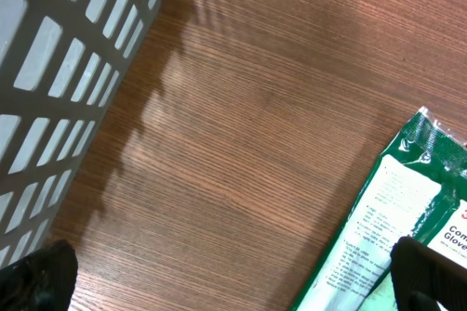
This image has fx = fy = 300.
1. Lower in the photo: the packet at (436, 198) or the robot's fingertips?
the robot's fingertips
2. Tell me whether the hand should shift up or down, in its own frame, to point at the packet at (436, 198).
down
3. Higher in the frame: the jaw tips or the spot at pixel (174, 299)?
the jaw tips
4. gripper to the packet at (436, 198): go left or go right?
right
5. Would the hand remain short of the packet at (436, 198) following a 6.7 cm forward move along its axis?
yes
